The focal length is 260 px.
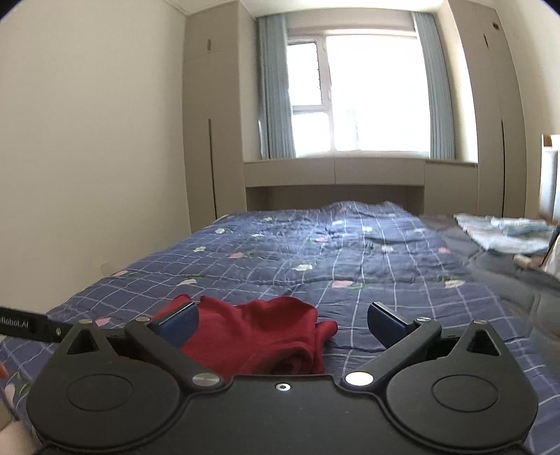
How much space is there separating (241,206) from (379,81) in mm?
1755

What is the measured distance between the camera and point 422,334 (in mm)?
77

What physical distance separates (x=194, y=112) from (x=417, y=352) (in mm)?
2277

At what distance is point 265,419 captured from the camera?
4.4cm

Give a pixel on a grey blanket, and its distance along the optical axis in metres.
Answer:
[507,280], 0.489 metres

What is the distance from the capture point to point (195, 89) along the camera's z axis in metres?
1.841

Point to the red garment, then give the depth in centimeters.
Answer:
[259, 332], 31.2 centimeters

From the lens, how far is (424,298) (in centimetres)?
42.2

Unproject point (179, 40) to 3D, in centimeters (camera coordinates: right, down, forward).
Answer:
(-92.6, -176.7, 166.8)

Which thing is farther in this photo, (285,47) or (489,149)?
(285,47)

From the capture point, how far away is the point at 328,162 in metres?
1.804

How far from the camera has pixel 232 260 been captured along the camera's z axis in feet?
2.350

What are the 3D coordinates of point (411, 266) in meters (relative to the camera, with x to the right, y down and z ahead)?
(0.302, 0.063, 0.567)

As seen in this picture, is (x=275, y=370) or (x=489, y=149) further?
(x=489, y=149)

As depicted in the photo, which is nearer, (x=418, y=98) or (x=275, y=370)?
(x=275, y=370)

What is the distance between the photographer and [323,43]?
2064 mm

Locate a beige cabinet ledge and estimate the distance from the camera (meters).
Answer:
[332, 174], 1.821 meters

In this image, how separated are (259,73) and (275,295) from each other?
2344 millimetres

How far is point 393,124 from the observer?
2.087m

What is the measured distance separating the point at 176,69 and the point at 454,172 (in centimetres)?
237.2
